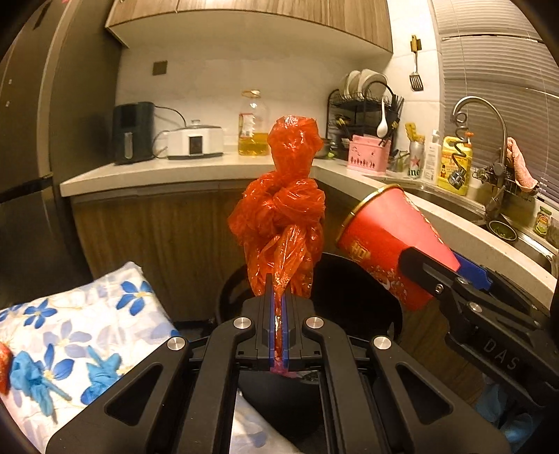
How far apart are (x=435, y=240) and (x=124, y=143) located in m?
1.068

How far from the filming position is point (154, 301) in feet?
1.021

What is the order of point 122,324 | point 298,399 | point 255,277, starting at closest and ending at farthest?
point 255,277, point 298,399, point 122,324

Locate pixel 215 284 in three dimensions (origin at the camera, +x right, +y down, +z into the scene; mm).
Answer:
(-256, 227, 841)

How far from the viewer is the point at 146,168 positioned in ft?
2.035

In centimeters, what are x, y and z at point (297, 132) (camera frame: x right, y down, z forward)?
(1.2, -5.9, 12.2)

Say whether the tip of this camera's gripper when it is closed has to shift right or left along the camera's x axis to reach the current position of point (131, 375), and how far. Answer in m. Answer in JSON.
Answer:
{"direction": "left", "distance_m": 0.045}

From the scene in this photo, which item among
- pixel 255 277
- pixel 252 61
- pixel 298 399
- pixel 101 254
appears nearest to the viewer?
pixel 255 277

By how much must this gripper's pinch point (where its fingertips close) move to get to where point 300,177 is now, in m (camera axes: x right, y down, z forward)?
(0.015, -0.066, 0.001)

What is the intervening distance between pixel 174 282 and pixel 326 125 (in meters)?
1.248

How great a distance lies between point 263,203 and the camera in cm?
13.3

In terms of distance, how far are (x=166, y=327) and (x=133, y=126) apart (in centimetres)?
93.6

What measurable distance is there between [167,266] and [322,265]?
648 millimetres

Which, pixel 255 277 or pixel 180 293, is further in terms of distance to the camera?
pixel 180 293

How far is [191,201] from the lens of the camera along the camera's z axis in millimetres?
684

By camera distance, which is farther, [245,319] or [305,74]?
[305,74]

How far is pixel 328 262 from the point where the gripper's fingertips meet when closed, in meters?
0.219

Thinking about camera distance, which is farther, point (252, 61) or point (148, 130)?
point (252, 61)

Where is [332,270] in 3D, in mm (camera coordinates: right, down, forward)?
(87, 67, 334)

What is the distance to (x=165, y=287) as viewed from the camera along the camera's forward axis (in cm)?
77.5

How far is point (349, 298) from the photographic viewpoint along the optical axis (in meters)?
0.323

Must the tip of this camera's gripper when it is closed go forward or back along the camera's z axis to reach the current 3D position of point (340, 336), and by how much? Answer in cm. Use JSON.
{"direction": "back", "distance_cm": 6.1}

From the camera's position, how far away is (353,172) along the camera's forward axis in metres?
0.682

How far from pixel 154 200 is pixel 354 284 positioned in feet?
2.145

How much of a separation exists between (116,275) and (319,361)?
457 millimetres

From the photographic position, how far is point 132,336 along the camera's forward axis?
0.231 meters

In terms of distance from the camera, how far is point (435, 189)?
0.696 m
